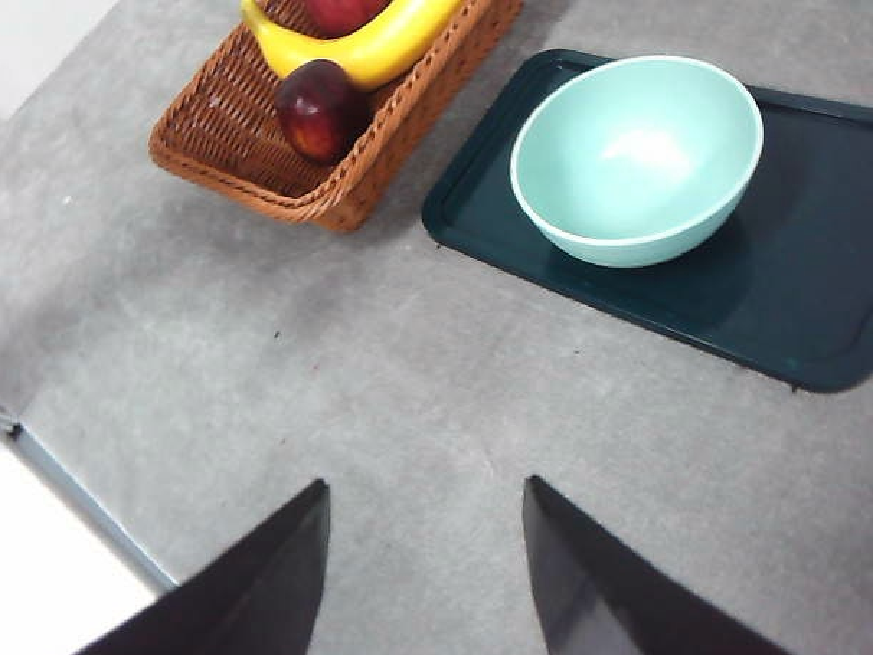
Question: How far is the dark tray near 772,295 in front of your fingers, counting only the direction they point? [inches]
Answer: 8.2 inches

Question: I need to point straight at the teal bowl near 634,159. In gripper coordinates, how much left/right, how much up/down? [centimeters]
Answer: 12.3 centimeters to the right and 3.5 centimeters up

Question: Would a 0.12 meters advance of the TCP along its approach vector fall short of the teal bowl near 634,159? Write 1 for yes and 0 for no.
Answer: 1

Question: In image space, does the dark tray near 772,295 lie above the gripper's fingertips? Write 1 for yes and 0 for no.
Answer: 1

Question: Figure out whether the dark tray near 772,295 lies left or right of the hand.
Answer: right

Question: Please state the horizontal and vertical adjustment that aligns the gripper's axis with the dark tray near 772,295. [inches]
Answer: 6.8 inches to the right and 0.9 inches down

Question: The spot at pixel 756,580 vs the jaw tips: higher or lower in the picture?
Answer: lower

